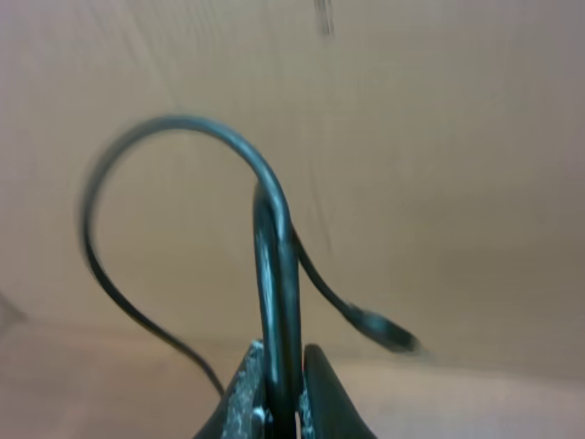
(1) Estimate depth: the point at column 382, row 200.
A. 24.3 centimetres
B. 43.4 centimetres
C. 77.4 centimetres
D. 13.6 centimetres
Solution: B. 43.4 centimetres
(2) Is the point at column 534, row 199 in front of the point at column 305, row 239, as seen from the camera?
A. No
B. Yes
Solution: B. Yes
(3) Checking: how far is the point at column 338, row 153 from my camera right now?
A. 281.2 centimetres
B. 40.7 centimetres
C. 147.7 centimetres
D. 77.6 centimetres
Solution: B. 40.7 centimetres
